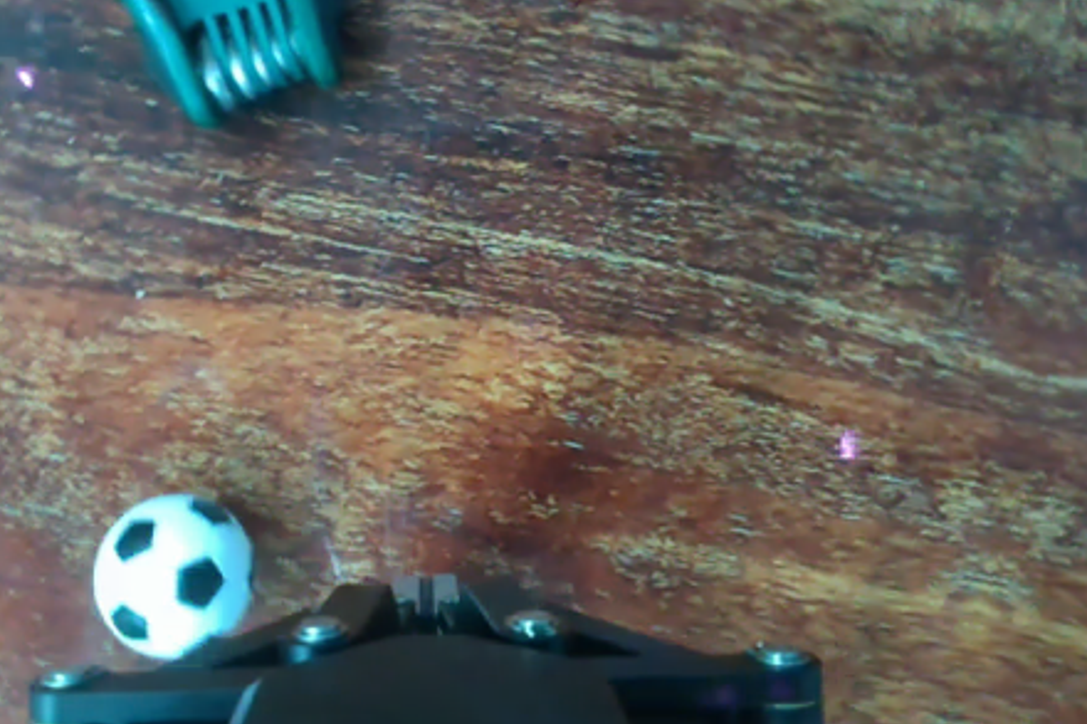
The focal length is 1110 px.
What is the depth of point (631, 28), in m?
0.260
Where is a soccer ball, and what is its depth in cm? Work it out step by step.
Location: (174, 562)
Edge pixels: (95, 576), (250, 576)
Span in pixels = 250 - 95 = 155 px
Physical span: about 3.3 cm
Distance = focal length * physical span / span in pixels = 1110 * 3.3 / 155 = 23.6 cm
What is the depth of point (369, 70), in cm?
26.1
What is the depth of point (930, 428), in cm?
26.8
